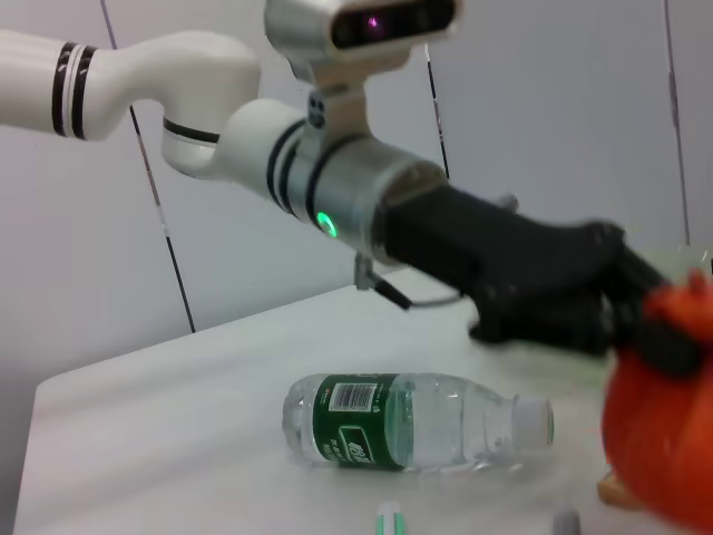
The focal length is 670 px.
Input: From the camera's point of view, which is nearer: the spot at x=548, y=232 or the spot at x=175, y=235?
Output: the spot at x=548, y=232
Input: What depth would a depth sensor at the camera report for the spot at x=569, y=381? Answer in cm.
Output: approximately 52 cm
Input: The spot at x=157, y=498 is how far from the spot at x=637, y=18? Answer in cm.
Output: approximately 57 cm
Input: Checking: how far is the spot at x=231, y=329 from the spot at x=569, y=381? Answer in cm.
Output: approximately 46 cm
